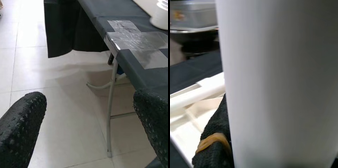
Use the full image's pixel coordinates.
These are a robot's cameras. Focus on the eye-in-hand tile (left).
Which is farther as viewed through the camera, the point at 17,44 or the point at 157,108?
the point at 17,44

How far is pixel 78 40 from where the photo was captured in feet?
2.970

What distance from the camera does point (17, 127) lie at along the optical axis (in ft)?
0.199

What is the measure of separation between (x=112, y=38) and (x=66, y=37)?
66.1 centimetres

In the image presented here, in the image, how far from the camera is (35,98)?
0.085 metres

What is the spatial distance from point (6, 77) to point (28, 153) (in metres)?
1.113

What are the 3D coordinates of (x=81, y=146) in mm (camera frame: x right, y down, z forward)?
(-17, 352, 800)

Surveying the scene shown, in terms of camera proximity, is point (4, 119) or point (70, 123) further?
point (70, 123)

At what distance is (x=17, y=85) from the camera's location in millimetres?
1000

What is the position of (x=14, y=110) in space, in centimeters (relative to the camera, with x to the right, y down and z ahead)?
(-3.5, 1.3, 7.0)

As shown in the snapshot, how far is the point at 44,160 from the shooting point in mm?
731

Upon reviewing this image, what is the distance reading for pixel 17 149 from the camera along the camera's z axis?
2.37 inches

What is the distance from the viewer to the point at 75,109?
3.033ft

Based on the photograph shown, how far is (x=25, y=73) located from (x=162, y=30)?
3.247ft

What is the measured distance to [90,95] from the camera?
101.5 centimetres

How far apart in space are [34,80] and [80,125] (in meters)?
0.482

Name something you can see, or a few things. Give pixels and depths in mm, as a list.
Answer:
- thin metal table leg (109, 116): 805 mm

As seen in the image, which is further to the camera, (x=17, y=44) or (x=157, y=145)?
(x=17, y=44)
